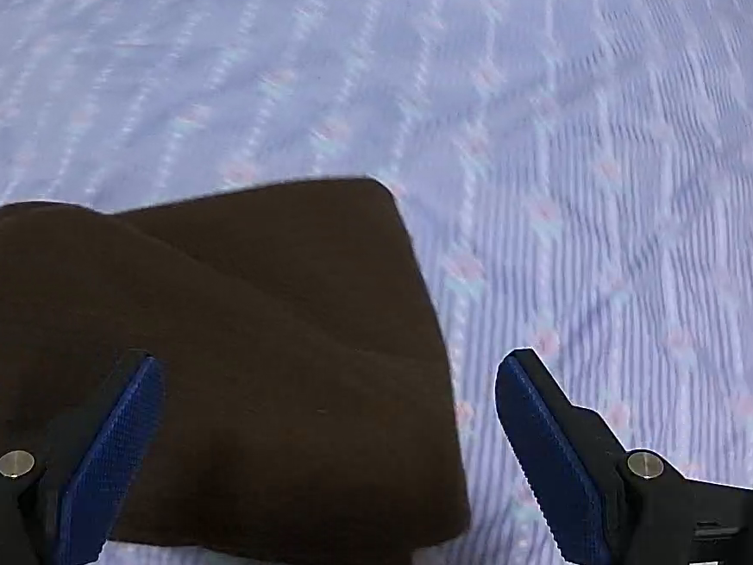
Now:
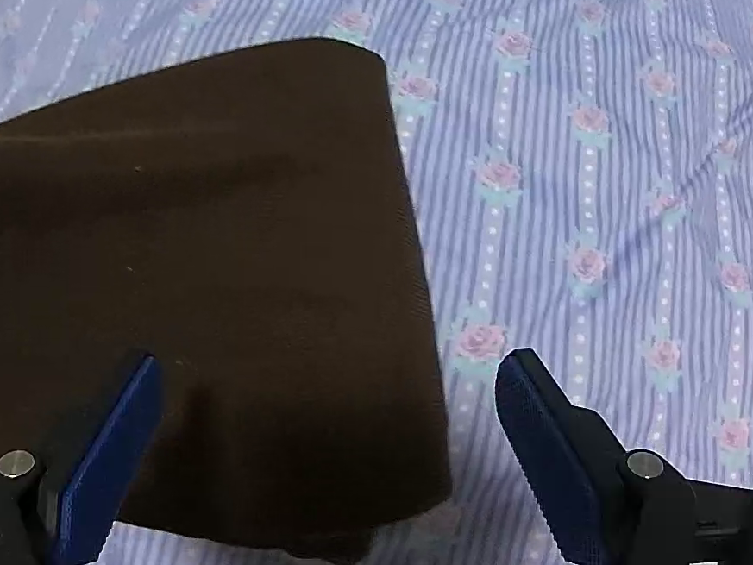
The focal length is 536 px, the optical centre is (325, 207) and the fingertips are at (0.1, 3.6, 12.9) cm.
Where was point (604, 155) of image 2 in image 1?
[558, 244]
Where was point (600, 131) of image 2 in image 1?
[554, 222]
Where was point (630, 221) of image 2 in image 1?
[583, 301]
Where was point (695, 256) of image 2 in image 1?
[642, 326]
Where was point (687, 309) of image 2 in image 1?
[636, 374]
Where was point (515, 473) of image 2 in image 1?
[491, 518]
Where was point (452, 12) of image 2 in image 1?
[421, 118]
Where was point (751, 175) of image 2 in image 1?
[695, 248]
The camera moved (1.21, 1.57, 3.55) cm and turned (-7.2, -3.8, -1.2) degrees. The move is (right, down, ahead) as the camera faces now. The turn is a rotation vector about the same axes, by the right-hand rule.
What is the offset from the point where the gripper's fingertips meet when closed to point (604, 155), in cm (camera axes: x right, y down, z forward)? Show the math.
Same point in image 1: (558, 244)
Lens distortion: too large to triangulate
Depth ~ 24.8 cm
Right of the camera ~ 14.3 cm
Down from the camera ~ -2.7 cm
From the fingertips = (right, down, depth) - fingertips = (14.3, -2.7, 24.8) - (0.1, 3.6, 12.9) = (14.2, -6.3, 11.9) cm
Between the fingers? no
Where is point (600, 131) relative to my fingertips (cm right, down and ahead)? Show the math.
Same point in image 1: (554, 222)
Lens distortion: too large to triangulate
Depth ~ 25.4 cm
Right of the camera ~ 14.5 cm
Down from the camera ~ -4.0 cm
From the fingertips = (right, down, depth) - fingertips = (14.5, -4.0, 25.4) - (0.1, 3.6, 12.9) = (14.4, -7.6, 12.5) cm
Between the fingers? no
